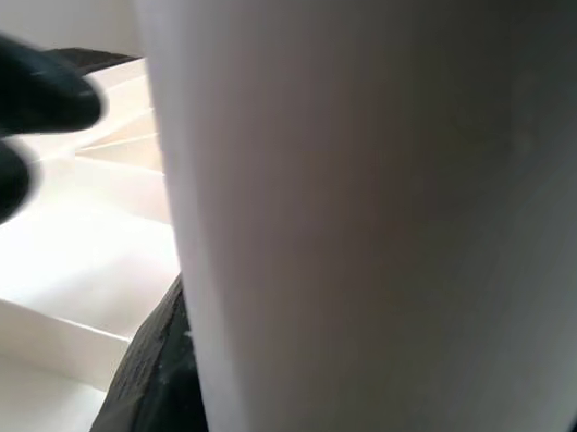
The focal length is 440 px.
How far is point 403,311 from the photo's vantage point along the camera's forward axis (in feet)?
0.172

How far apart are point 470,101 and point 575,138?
1.2 cm

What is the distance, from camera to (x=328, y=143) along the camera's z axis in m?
0.044

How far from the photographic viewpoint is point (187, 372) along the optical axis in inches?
2.27

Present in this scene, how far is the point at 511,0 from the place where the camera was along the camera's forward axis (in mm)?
39

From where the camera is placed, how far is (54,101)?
119mm

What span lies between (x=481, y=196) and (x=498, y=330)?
0.020 metres

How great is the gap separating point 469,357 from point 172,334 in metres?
0.042

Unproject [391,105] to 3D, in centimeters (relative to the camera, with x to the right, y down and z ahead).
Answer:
(1.0, -1.1, 4.2)

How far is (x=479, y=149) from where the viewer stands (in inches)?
1.69

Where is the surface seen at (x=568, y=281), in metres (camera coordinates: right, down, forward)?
(0.032, 0.008, 0.050)

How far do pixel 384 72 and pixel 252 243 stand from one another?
0.078 feet

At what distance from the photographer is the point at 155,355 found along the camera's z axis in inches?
2.50

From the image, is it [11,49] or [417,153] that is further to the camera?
[11,49]

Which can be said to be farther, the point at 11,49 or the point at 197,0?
the point at 11,49

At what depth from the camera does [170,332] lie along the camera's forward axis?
6.7cm

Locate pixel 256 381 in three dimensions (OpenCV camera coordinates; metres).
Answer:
(-0.005, 0.023, 0.063)

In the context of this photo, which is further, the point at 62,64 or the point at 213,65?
the point at 62,64

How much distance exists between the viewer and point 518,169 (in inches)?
1.72
